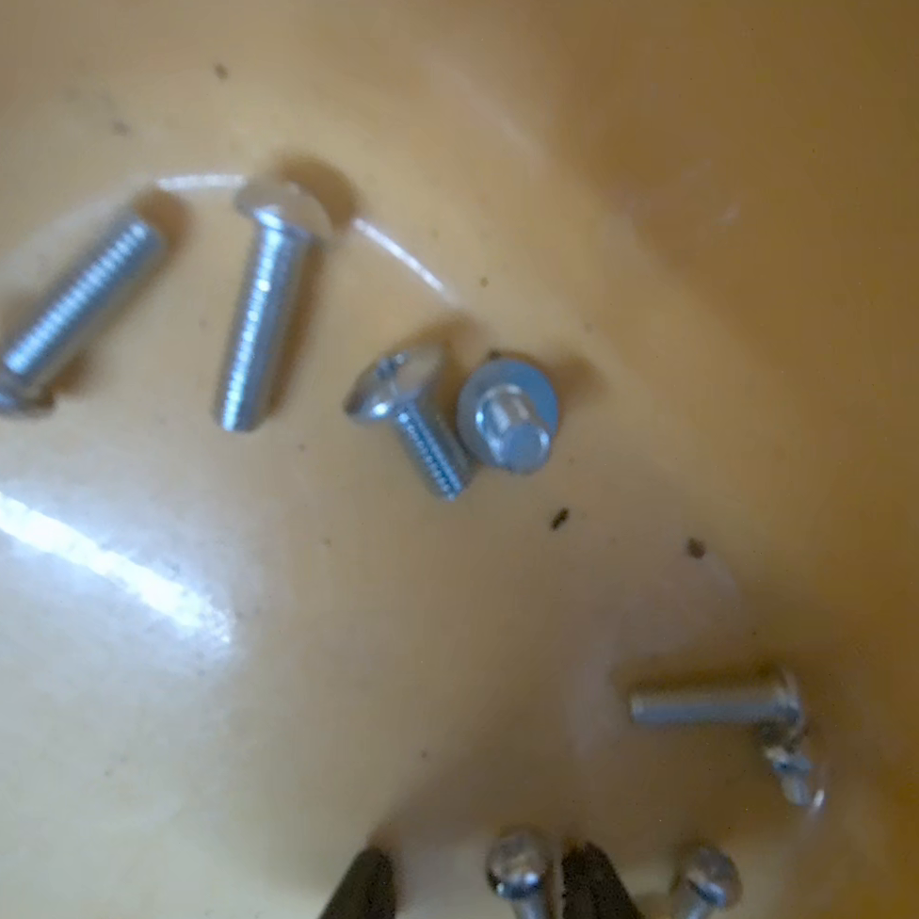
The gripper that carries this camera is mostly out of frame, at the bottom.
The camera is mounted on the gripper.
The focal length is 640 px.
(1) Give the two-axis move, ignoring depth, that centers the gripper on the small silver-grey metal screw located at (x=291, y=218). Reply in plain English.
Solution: The move is 1.9 centimetres to the left and 8.6 centimetres up.
